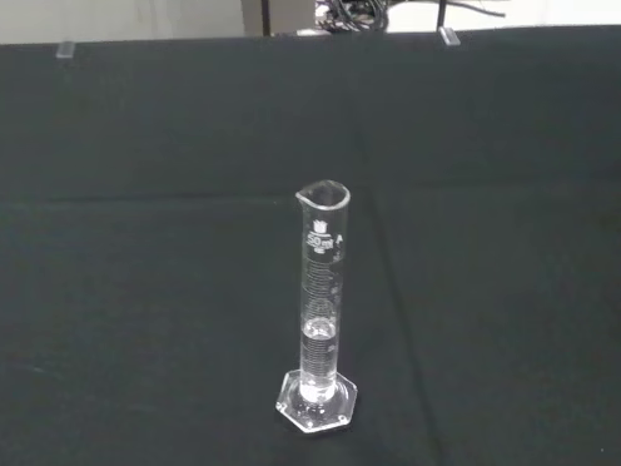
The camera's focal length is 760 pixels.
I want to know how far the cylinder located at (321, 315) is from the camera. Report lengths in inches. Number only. 19.7
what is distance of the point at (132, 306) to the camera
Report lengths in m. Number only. 0.646
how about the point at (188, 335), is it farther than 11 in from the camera Yes
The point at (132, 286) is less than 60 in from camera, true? Yes
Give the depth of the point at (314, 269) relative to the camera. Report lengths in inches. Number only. 18.6
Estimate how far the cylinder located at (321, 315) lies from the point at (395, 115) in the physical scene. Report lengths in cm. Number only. 44.1
